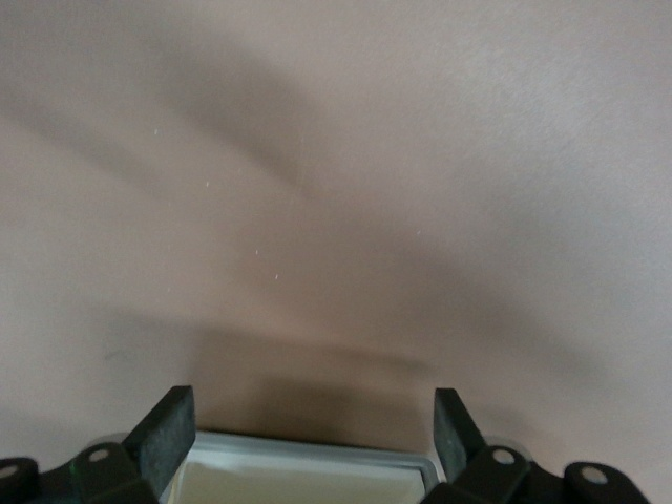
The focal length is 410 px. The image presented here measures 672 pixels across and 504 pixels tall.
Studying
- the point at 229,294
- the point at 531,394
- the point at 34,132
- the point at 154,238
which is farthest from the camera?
the point at 531,394

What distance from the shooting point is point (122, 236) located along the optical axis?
28.3cm

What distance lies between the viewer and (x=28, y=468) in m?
0.103

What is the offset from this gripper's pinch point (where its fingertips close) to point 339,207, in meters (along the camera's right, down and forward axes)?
(0.011, -0.095, 0.108)

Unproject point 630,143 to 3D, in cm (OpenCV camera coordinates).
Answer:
(18.1, -7.0, 25.0)

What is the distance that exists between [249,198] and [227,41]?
0.306 ft

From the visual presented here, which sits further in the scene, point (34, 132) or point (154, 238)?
point (154, 238)

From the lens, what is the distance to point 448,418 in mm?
128

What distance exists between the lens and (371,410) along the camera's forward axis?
1.330 ft

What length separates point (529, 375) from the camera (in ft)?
1.240

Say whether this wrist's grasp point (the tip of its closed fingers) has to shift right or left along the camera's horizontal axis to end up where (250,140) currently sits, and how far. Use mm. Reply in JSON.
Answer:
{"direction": "left", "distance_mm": 43}

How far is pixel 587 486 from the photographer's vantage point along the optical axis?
0.093 metres

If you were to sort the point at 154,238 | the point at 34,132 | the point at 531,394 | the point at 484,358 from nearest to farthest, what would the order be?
1. the point at 34,132
2. the point at 154,238
3. the point at 484,358
4. the point at 531,394

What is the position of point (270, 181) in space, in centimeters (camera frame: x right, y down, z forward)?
(-4.4, -4.8, 26.1)

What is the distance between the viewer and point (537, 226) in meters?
0.284

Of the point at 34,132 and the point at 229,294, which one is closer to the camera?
the point at 34,132

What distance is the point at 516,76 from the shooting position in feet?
0.744

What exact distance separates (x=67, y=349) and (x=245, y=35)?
30.2 centimetres

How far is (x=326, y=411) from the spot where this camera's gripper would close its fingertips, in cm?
25.7

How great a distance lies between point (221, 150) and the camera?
0.249m

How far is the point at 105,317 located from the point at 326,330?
0.588 ft

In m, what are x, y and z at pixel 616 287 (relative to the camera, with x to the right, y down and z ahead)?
(0.218, 0.024, 0.317)

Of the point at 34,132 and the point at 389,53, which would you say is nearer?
the point at 389,53

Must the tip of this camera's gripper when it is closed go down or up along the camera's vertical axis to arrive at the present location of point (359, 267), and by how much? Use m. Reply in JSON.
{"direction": "up", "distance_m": 0.054}

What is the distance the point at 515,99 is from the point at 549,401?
308 mm

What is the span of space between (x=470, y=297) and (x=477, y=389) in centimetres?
12.0

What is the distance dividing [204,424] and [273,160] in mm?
300
